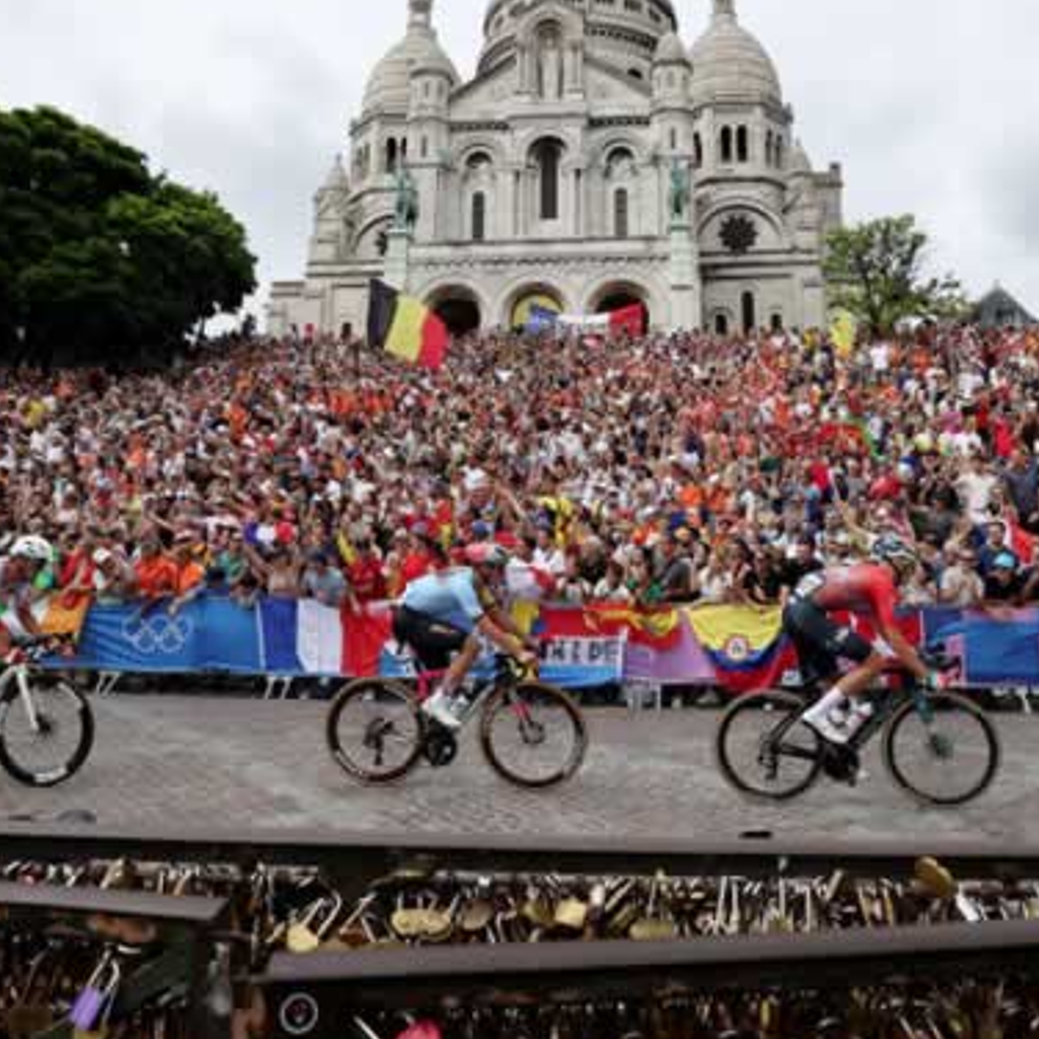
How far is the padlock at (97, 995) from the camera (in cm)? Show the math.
Opposite edges: (119, 959), (75, 1031)
Real size ≈ 16.6 cm
Apparent size = √((119 - 75)² + (1031 - 959)²) = 84 px
Focal length ≈ 1040 px
Depth = focal length · real size / apparent size = 1040 · 16.6 / 84 = 205.5 cm
